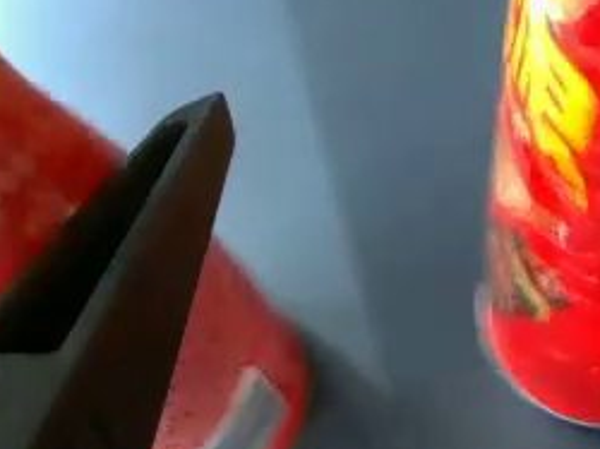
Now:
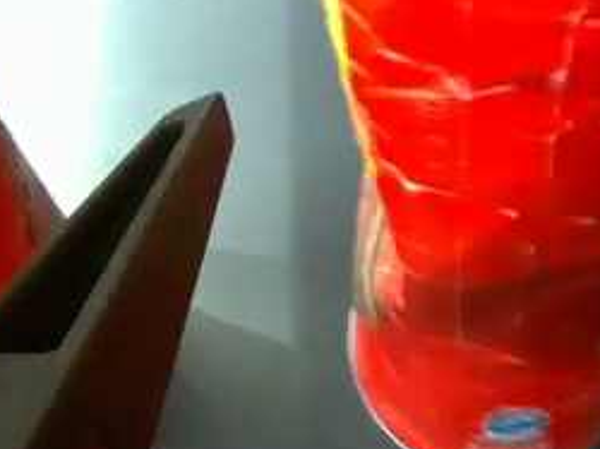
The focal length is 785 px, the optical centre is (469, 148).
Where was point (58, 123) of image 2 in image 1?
hidden
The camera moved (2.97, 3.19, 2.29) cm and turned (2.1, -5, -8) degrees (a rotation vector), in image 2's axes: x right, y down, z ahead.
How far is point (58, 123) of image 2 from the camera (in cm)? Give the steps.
Match in image 1: hidden, so can't triangulate
Depth by eye ~ 23.7 cm
